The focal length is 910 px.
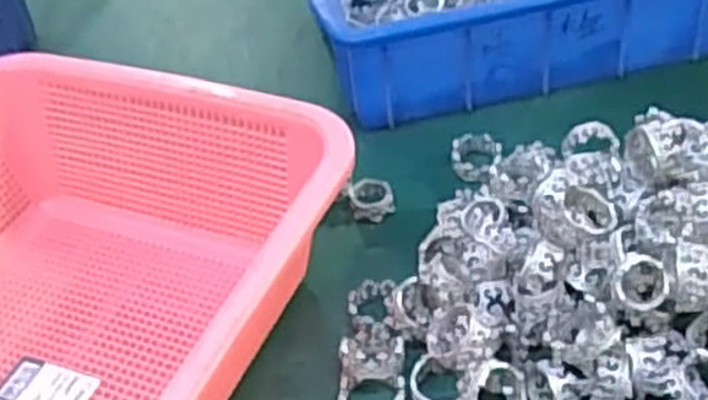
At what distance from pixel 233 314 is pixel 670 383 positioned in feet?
0.544

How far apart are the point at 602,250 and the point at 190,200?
0.209 m

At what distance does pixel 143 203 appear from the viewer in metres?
0.480

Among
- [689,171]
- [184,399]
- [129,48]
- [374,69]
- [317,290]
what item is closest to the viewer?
[184,399]

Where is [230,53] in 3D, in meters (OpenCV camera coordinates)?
(-0.081, -0.096, 0.599)

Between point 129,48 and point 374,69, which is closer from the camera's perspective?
point 374,69

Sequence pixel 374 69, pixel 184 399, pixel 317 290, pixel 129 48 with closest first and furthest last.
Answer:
pixel 184 399
pixel 317 290
pixel 374 69
pixel 129 48

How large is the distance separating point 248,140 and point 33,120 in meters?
0.127

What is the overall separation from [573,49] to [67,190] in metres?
0.293

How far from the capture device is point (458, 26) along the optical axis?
48.0 cm

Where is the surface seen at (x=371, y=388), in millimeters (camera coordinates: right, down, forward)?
(8, 81, 391)

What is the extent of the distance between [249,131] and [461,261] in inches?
4.59

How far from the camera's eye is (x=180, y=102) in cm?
44.0

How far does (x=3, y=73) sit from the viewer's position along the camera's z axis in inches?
18.16

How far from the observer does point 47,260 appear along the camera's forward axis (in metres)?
0.473

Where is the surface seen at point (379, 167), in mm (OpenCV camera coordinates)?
(14, -18, 499)

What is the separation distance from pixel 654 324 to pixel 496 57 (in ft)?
0.624

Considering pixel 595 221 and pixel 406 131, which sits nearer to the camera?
pixel 595 221

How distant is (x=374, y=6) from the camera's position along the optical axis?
1.968ft

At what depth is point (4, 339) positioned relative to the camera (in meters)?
0.433

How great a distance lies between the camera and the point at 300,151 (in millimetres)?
416

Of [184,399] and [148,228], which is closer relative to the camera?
[184,399]

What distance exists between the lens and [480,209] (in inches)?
16.83
